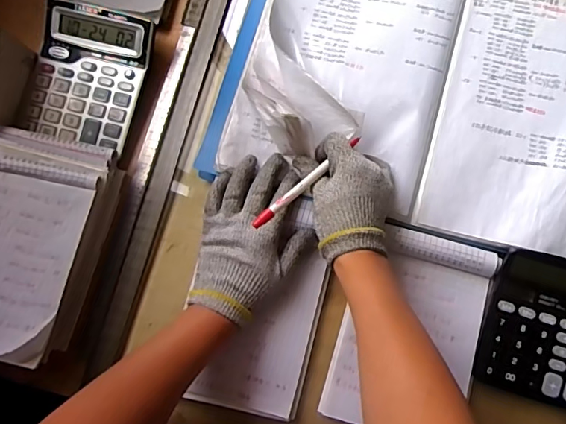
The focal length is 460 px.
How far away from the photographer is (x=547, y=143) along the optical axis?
467mm

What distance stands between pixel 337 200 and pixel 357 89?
0.152m

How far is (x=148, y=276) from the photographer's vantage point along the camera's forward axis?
0.548 metres

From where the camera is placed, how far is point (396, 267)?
48.2cm

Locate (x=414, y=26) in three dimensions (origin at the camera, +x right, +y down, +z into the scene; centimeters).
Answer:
(15.0, -21.1, 49.6)

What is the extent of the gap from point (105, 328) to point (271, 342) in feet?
0.613

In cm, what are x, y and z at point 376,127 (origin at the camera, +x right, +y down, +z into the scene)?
(10.3, -9.3, 49.4)

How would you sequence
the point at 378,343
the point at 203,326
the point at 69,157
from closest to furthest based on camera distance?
the point at 378,343
the point at 203,326
the point at 69,157

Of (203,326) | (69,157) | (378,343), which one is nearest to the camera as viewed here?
(378,343)

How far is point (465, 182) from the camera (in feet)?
1.564

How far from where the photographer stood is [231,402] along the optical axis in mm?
503

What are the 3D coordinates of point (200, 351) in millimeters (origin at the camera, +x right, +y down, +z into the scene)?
(-71, 123, 436)

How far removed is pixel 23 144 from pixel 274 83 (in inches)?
10.99

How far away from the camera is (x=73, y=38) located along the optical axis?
57.6 centimetres

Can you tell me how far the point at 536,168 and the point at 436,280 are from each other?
0.537 ft

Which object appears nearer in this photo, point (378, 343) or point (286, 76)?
point (378, 343)

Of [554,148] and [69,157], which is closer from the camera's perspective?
[554,148]

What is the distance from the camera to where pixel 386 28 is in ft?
1.642

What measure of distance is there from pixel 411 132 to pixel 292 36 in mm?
172

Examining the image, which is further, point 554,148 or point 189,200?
point 189,200

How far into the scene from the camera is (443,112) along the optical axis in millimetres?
491

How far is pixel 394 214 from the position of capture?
0.481 meters

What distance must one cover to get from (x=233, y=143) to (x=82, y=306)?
0.813 feet
